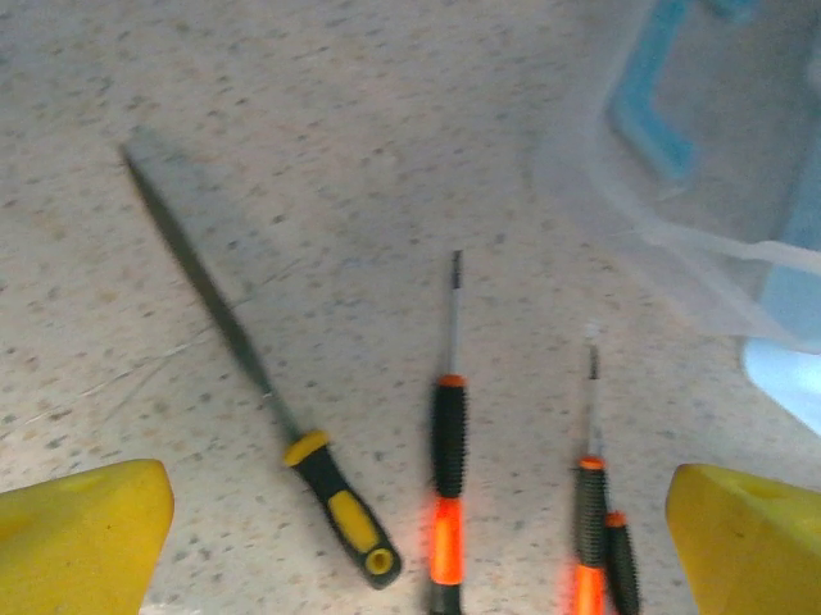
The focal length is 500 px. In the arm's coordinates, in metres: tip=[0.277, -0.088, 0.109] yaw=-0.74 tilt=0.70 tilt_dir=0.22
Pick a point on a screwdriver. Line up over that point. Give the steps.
Screwdriver: pixel (449, 447)
Where the gripper would land: (303, 422)
Offset right in the image ~ 0.055 m
Offset up in the image ~ -0.011 m
Image right, in the arm's axes = (cos(yaw), sin(yaw)) = (cos(-0.74), sin(-0.74)) = (0.738, -0.674)
Image up, in the arm's axes = (-sin(yaw), cos(yaw)) = (0.674, 0.738)
Move = offset right * image right + offset up * image up = 0.055 * (0.738, -0.674) + (-0.011) * (0.674, 0.738) = (0.033, -0.045) m
Goal = tip + move = (0.277, -0.088) + (0.033, -0.045) = (0.310, -0.133) m
Length of the move = sqrt(0.033**2 + (-0.045)**2) = 0.056 m
Lined up already (within 0.02 m)? 0.056 >= 0.02, so no
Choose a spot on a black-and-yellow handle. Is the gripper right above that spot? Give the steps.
Black-and-yellow handle: pixel (366, 541)
Where the gripper would land: (303, 422)
Offset right in the image ~ 0.019 m
Offset up in the image ~ -0.039 m
Image right, in the arm's axes = (cos(yaw), sin(yaw)) = (cos(-0.74), sin(-0.74)) = (0.738, -0.674)
Image up, in the arm's axes = (-sin(yaw), cos(yaw)) = (0.674, 0.738)
Move = offset right * image right + offset up * image up = 0.019 * (0.738, -0.674) + (-0.039) * (0.674, 0.738) = (-0.012, -0.042) m
Goal = tip + move = (0.277, -0.088) + (-0.012, -0.042) = (0.265, -0.130) m
Length of the move = sqrt((-0.012)**2 + (-0.042)**2) = 0.044 m
Lined up (within 0.02 m)? 0.044 >= 0.02, so no
